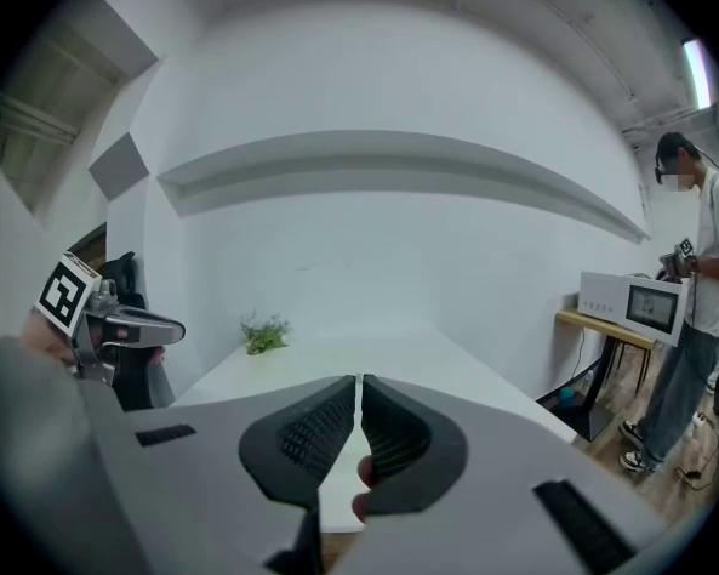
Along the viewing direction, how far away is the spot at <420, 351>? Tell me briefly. Somewhere near 55.5 centimeters.
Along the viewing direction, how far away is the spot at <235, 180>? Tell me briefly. Somewhere near 61.5 centimeters.
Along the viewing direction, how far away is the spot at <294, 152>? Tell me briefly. Somewhere near 56.9 centimeters.
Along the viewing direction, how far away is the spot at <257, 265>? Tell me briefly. Somewhere near 66.2 centimeters.
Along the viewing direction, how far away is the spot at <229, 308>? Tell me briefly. Somewhere near 67.2 centimeters.
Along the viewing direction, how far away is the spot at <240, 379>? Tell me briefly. Somewhere near 43.3 centimeters.
